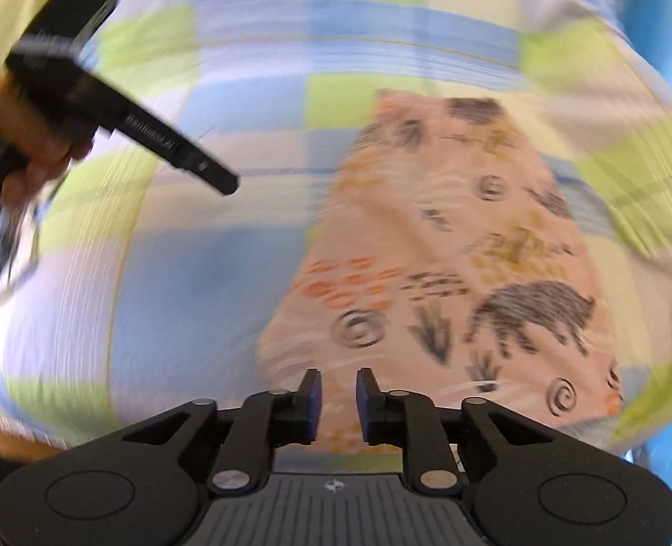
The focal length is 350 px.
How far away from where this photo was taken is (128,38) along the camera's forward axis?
0.394 metres

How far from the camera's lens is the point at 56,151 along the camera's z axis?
0.156 metres

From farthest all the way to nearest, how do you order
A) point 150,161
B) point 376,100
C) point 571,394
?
point 376,100 > point 150,161 > point 571,394

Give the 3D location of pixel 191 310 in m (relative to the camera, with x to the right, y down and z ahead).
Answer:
(-0.106, 0.026, 0.242)

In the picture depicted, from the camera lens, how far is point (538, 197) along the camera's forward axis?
283 millimetres

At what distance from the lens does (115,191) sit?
30.0 cm

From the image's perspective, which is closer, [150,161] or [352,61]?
[150,161]

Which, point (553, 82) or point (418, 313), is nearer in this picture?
point (418, 313)

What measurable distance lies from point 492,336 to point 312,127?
269 millimetres

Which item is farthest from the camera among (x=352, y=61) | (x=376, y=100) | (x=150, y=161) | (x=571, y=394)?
(x=352, y=61)

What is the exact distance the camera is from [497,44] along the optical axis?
1.479 feet

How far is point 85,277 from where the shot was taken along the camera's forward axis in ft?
0.825

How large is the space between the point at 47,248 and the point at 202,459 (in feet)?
1.114

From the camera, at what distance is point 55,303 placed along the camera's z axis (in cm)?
23.9

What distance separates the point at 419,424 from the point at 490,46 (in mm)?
610

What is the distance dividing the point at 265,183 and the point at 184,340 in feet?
0.496

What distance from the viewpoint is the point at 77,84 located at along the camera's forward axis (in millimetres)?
133

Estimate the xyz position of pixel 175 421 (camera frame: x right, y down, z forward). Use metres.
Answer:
(-0.039, 0.035, 0.074)

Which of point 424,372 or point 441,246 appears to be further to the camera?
point 441,246

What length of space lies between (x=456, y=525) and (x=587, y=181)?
0.420 metres

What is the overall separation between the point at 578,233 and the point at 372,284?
0.663ft

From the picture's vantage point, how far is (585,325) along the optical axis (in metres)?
0.230

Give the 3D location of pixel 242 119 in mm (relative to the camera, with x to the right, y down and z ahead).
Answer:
(-104, -174, 360)
